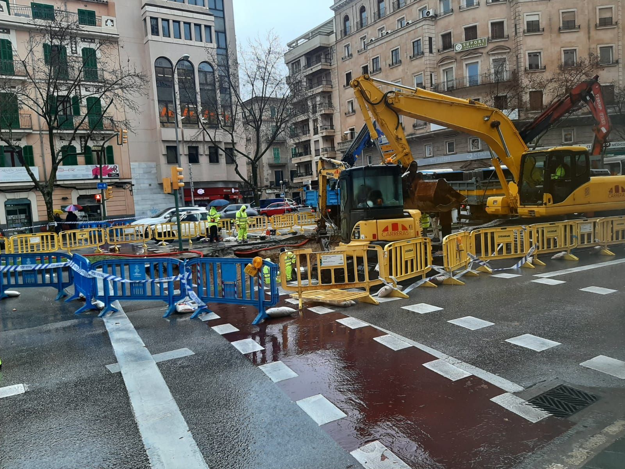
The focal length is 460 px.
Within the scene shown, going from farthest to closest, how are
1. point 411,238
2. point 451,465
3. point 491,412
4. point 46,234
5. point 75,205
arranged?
point 75,205
point 46,234
point 411,238
point 491,412
point 451,465

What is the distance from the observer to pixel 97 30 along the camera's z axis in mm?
37344

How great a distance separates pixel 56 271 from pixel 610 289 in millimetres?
11483

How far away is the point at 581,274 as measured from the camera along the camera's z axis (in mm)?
9922

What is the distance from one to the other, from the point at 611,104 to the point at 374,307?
32.9 metres

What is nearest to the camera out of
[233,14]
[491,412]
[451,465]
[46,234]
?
[451,465]

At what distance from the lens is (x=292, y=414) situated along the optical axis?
4312 mm

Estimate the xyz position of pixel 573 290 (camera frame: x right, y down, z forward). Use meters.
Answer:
(4.91, 1.06, 8.58)

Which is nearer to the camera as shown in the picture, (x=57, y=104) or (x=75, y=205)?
(x=57, y=104)

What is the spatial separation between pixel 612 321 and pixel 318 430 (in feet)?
16.8

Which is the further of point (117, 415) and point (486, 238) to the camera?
point (486, 238)

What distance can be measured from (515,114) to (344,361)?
32044mm

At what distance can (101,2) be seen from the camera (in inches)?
1499

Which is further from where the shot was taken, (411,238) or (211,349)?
(411,238)

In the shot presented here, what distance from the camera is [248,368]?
555 centimetres

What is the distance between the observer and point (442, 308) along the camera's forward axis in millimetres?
7875

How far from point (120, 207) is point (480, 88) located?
30.9 metres

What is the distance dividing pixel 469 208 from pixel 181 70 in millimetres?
30218

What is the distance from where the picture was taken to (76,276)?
30.8 feet

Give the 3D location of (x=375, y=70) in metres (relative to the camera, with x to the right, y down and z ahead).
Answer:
(5.88, -15.40, 42.75)

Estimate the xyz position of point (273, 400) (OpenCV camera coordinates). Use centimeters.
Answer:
(-40, 169, 465)

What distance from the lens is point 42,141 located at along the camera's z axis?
35.1m

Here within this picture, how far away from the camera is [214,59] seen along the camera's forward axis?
112ft
